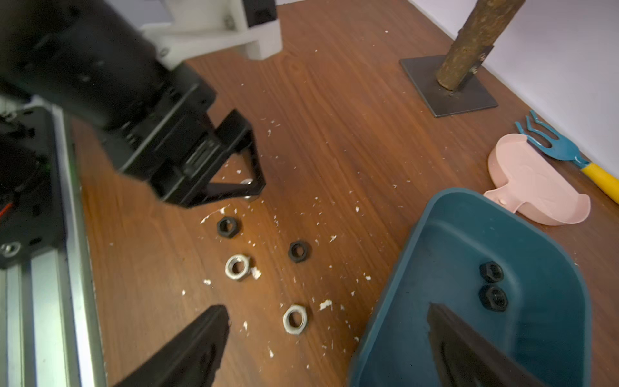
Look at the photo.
sideways move to the storage box located at column 442, row 241 ... 154 mm right
the storage box located at column 442, row 241 distance along gripper axis ... 169 mm
